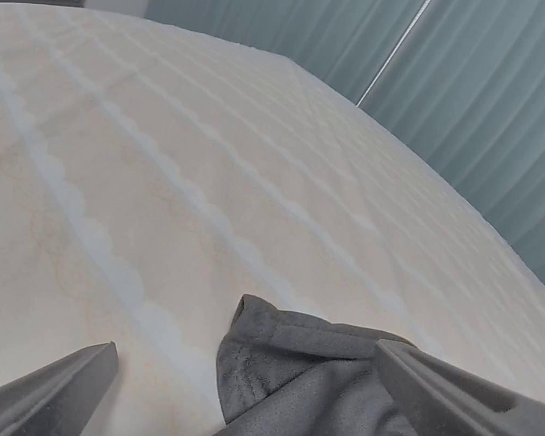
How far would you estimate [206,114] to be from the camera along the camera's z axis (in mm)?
286

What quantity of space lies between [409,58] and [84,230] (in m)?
1.367

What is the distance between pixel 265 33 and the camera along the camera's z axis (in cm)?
131.1

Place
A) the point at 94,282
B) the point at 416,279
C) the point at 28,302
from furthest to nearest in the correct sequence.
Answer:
the point at 416,279, the point at 94,282, the point at 28,302

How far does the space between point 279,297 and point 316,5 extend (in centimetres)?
146.8

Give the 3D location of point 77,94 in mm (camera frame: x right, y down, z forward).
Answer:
(-166, -107, 194)

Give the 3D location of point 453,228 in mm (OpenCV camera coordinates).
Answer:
(353, 21, 499)

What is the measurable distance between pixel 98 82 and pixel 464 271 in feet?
1.691

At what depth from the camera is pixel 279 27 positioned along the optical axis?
1.269m

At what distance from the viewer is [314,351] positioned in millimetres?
124

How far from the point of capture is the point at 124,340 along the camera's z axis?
0.332 ft

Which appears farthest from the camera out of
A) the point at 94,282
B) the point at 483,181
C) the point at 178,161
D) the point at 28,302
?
the point at 483,181

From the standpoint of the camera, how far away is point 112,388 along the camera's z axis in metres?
0.086

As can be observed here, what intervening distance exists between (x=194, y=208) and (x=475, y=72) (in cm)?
134.1

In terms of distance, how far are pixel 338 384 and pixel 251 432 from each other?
0.177 feet

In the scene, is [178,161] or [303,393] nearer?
[303,393]

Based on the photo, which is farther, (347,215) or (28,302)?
(347,215)

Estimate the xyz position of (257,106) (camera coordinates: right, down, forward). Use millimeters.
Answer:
(-20, -161, 389)

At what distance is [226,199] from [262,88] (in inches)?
13.93

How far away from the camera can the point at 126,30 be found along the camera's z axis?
385 millimetres

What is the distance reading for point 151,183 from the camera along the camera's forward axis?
173mm

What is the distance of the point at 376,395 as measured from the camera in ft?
0.434

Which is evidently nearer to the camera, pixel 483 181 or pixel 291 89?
pixel 291 89
